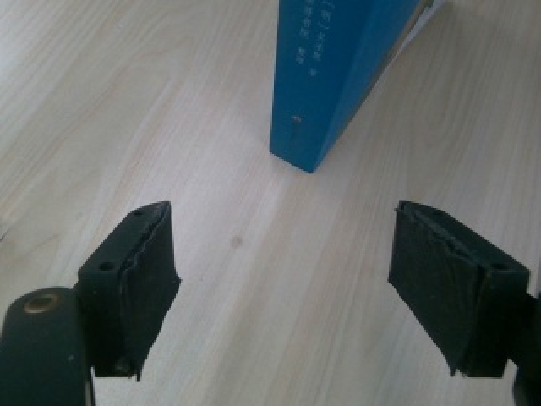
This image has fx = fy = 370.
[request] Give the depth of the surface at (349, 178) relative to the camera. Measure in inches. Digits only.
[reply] 8.3
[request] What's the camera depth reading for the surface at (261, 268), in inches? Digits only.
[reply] 7.5
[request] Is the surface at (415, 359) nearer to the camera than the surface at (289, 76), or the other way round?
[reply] surface at (289, 76)
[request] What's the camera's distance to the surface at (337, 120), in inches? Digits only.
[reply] 6.6
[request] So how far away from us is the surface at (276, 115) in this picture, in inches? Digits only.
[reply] 6.9
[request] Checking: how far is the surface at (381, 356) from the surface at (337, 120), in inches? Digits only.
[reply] 4.5
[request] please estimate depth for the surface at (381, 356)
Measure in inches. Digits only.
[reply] 7.1
